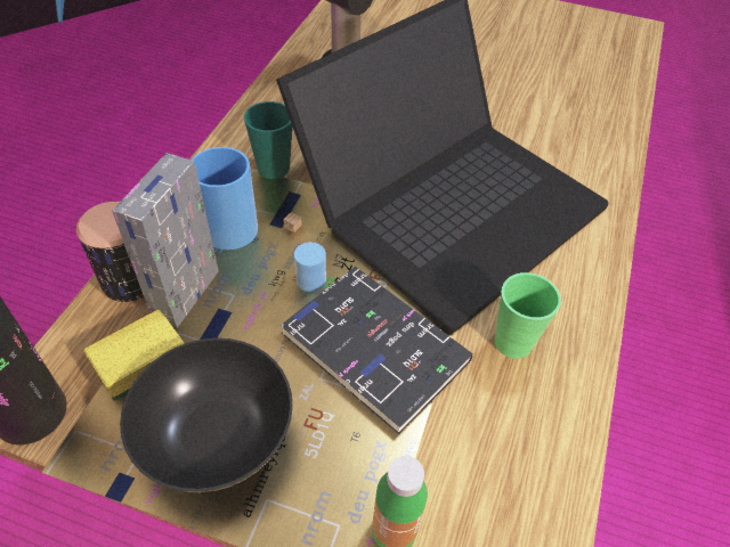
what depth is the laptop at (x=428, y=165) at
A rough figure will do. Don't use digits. thirty-eight inches
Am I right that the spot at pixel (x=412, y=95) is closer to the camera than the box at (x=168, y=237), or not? no
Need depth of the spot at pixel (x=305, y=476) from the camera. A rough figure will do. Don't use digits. twenty-seven inches
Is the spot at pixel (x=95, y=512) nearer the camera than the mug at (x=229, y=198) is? no
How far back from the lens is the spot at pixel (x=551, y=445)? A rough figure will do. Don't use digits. twenty-eight inches
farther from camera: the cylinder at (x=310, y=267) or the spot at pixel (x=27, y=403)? the cylinder at (x=310, y=267)
